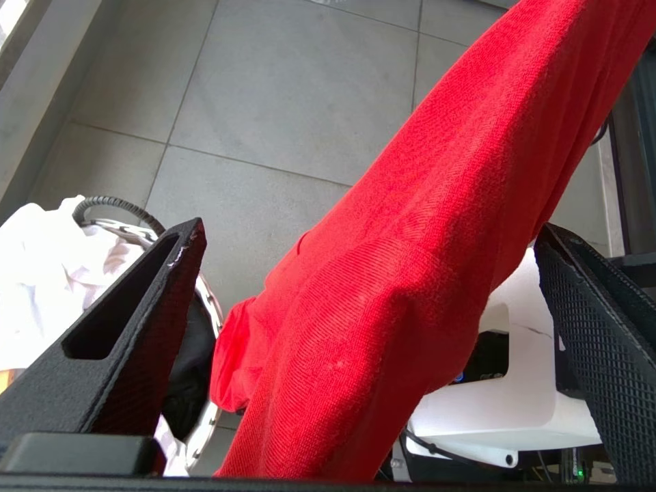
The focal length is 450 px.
how far between pixel (378, 43) and pixel (497, 446)
Give it in cm. Answer in JSON. Answer: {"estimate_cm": 125.9}
depth check: pixel (332, 178) vs pixel (210, 311), which is farther
Answer in JSON. Answer: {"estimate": "pixel (332, 178)"}
Pixel (413, 77) vs pixel (497, 446), which is nearer the lens? Answer in JSON. Answer: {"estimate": "pixel (497, 446)"}
please estimate depth for pixel (378, 43)
Give it in cm. Answer in JSON. Answer: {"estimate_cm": 135.4}
Depth reading at pixel (251, 55) in cm? Answer in JSON. Answer: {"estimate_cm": 124.1}
Need depth of pixel (260, 137) from the camera. Give it in cm. Answer in JSON. Answer: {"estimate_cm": 114.8}
Distance, pixel (332, 178) to pixel (413, 77) in cm? Answer in JSON. Answer: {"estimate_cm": 45.1}
